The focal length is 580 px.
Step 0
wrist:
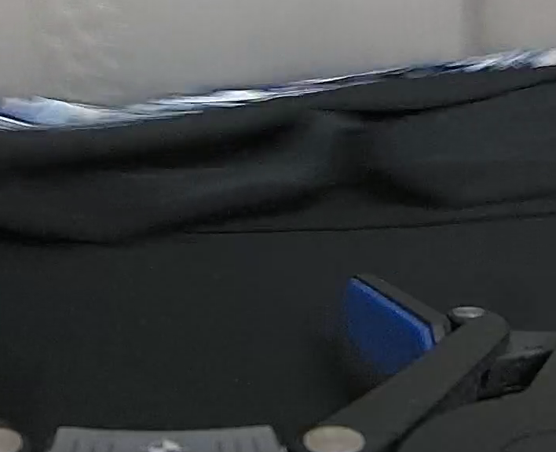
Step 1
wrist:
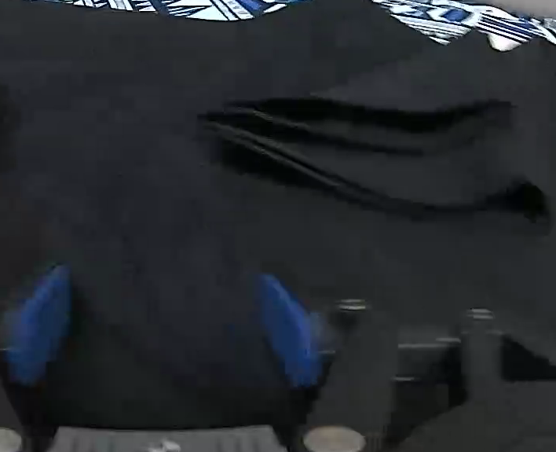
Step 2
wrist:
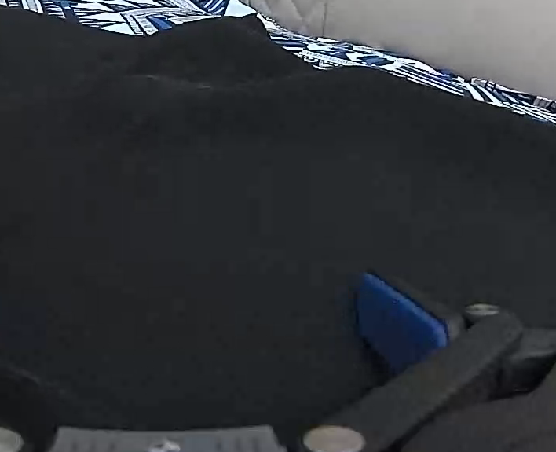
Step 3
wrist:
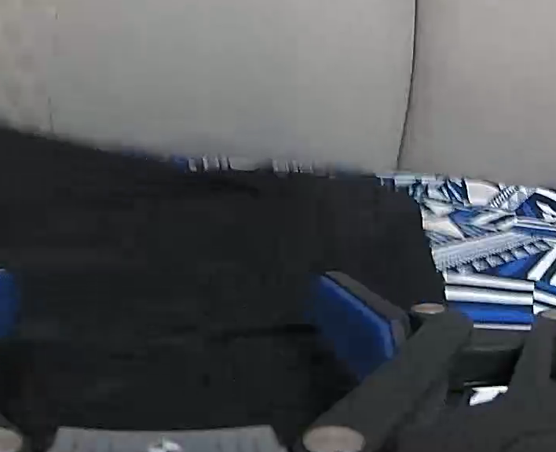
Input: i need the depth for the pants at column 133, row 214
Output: The pants at column 133, row 214 sit about 10.7in away.
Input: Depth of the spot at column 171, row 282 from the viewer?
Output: I'd estimate 9.2in.
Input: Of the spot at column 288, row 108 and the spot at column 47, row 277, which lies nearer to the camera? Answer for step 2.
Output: The spot at column 47, row 277 is closer to the camera.
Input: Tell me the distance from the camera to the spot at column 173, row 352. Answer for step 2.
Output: It's roughly 5.3in from the lens.
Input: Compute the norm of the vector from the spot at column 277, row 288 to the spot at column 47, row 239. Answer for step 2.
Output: Best guess: 2.5in.
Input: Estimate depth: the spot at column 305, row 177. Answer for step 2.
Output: Depth: 7.3in.
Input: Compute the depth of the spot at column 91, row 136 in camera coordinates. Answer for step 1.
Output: It's 7.8in away.
